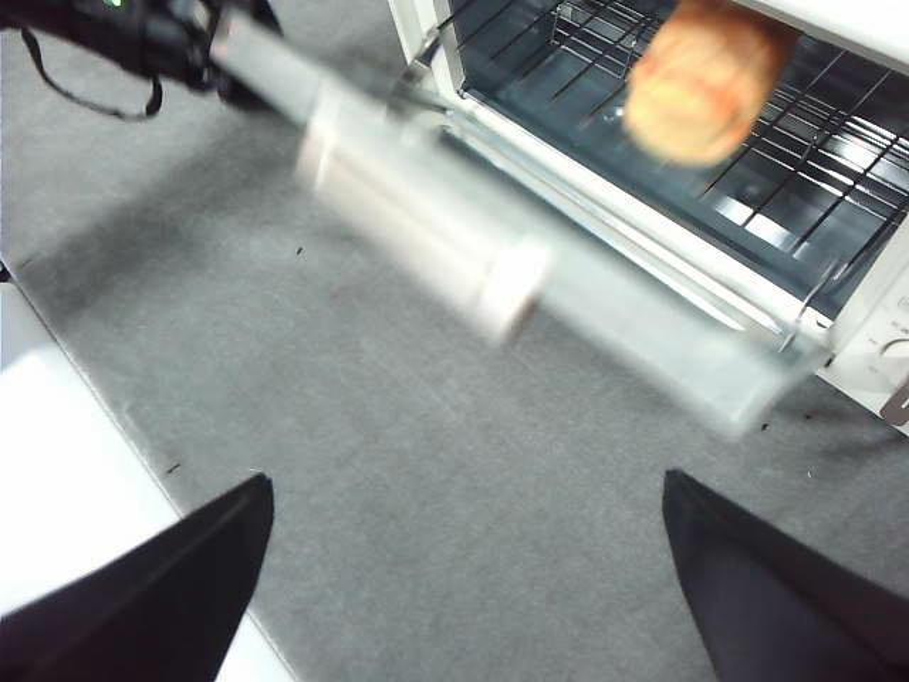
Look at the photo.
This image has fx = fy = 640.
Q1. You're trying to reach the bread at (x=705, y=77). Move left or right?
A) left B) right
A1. B

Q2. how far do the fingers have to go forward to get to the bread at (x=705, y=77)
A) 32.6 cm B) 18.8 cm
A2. B

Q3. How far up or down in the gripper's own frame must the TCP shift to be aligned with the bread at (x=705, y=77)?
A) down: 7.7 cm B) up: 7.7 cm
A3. B

